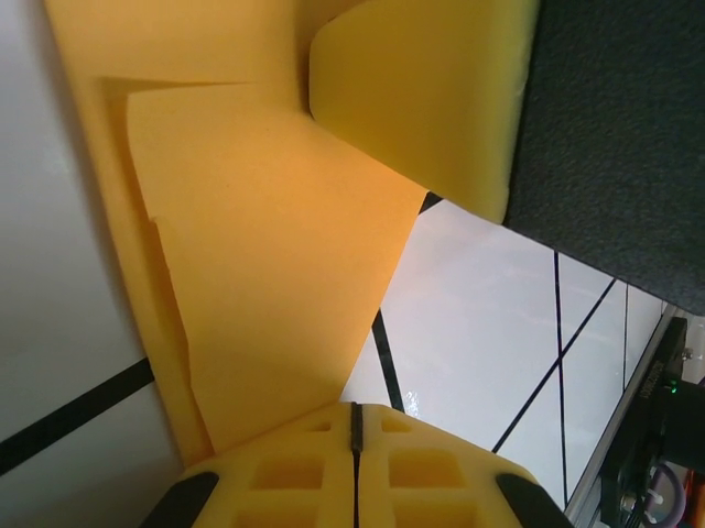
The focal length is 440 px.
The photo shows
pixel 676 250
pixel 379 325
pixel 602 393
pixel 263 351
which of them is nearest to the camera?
pixel 676 250

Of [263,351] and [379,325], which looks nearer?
[263,351]

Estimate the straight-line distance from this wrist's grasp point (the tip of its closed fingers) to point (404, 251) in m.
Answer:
0.041

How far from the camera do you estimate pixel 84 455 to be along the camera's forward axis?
2.40 inches

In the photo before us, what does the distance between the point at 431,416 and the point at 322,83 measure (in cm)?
9.4

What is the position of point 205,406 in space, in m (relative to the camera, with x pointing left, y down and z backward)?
(0.024, 0.023, -0.073)

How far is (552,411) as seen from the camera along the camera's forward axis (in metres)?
0.196

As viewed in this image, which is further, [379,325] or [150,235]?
[379,325]

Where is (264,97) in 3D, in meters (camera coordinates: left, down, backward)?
(0.014, -0.028, -0.072)

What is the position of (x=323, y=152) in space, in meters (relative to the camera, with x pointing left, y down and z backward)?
(0.005, -0.021, -0.082)

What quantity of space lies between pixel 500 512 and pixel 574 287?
0.161 metres

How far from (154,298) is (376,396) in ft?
0.197

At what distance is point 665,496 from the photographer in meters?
0.353

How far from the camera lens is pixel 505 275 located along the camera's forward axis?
0.471ft

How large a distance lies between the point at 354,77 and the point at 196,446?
0.213ft

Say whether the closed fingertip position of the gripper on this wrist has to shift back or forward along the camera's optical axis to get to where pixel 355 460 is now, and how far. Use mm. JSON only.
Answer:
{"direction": "back", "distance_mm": 26}

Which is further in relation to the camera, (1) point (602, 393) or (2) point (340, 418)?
(1) point (602, 393)

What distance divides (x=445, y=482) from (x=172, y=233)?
5.8 centimetres

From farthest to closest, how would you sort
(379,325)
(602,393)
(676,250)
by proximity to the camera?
(602,393)
(379,325)
(676,250)

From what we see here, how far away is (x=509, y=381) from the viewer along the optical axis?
0.517ft

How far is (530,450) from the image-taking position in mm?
183

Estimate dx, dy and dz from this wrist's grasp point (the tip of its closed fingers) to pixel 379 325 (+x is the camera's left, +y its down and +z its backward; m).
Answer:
(-0.005, -0.021, -0.008)

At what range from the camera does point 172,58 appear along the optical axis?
61 mm

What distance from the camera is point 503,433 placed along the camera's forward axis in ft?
0.528

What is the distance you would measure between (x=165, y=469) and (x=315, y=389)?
0.031 meters

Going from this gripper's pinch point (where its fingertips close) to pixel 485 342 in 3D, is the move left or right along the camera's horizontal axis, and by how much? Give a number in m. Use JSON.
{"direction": "right", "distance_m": 0.042}

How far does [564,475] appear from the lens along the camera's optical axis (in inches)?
8.80
